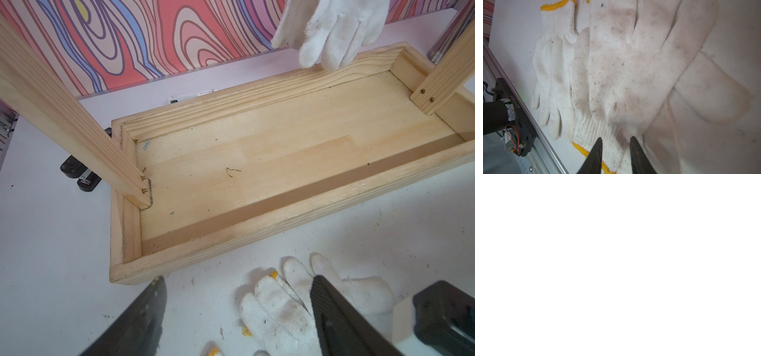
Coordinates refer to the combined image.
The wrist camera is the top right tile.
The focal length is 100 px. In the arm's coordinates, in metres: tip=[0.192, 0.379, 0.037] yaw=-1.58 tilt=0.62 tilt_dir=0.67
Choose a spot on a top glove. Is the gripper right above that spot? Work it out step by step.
Top glove: pixel (626, 67)
Spot straight below the gripper: (623, 136)
Offset right in the image ≈ 0.004 m
Offset up in the image ≈ 0.070 m
Image right, in the arm's axes = (cos(yaw), sin(yaw)) = (cos(-1.58), sin(-1.58)) = (-0.009, -1.000)
Image up, in the arm's axes = (-sin(yaw), cos(yaw)) = (1.000, -0.009)
Move = offset right × image right + offset up × image up = 0.004 × (-0.009, -1.000) + 0.070 × (1.000, -0.009) = (0.070, -0.005) m
Target = tip + move = (0.192, 0.379) + (0.070, -0.005) = (0.262, 0.374) m
Distance to move = √(0.070² + (-0.005)²) = 0.070 m
Lined up (within 0.02 m)? 0.070 ≥ 0.02, so no
